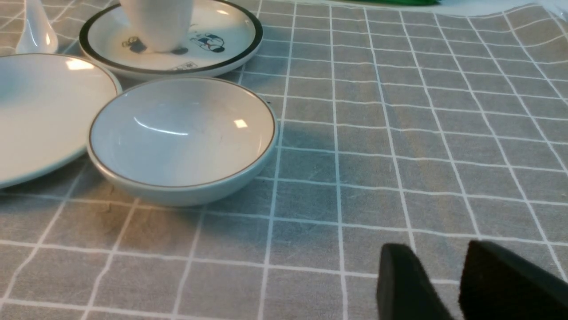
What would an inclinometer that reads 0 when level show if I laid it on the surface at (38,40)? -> roughly 9 deg
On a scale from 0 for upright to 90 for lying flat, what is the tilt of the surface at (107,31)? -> roughly 57 deg
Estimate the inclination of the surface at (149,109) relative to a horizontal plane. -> roughly 35 deg
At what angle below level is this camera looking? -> roughly 43 deg
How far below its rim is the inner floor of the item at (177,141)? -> roughly 3 centimeters
